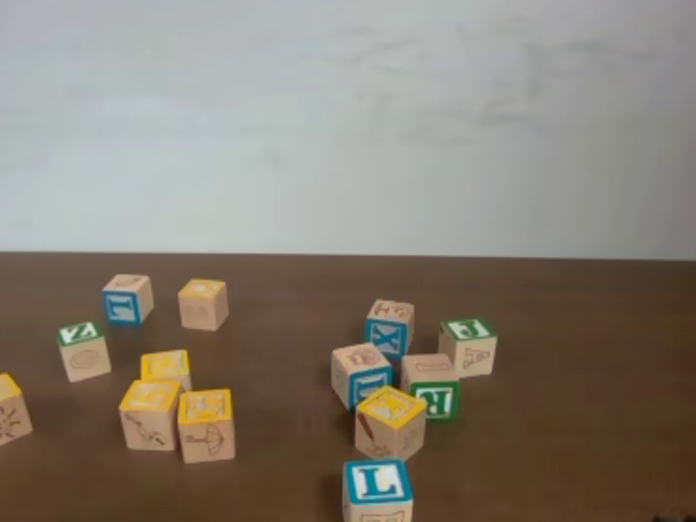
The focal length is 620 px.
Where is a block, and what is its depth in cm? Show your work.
Position in the image: (377, 488)
Edge pixels: (343, 504), (411, 504)
Size in the image = 411 - 343 = 68 px
Real size: about 3.2 cm
Distance = focal length * real size / size in the image = 620 * 3.2 / 68 = 29.2 cm
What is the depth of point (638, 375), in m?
0.429
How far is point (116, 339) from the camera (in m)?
0.493
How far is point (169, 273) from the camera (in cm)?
60.1
